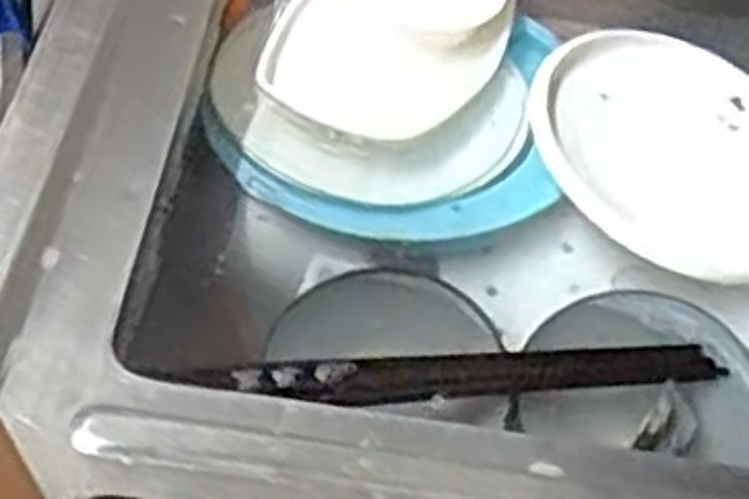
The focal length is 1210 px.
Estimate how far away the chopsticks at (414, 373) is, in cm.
64.2
